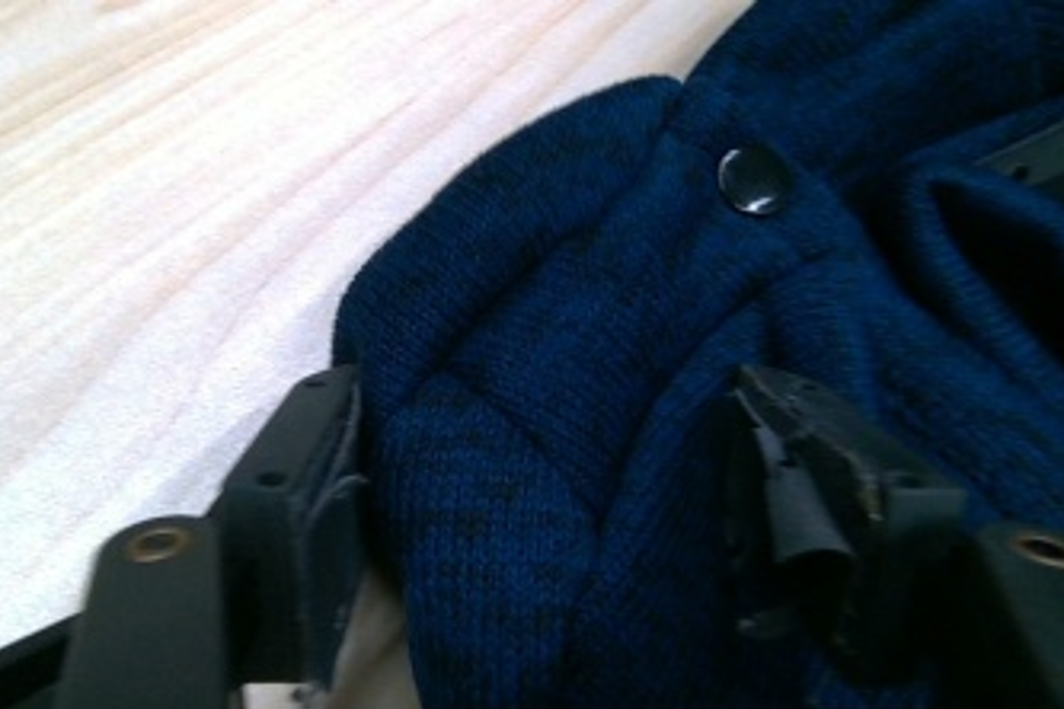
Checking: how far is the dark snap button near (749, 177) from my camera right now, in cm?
Maybe 10.4 centimetres.
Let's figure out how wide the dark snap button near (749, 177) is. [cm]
Roughly 1.1 centimetres.
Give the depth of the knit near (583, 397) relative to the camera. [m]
Somewhere near 0.091 metres.
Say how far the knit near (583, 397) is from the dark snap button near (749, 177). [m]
Close to 0.044 metres.
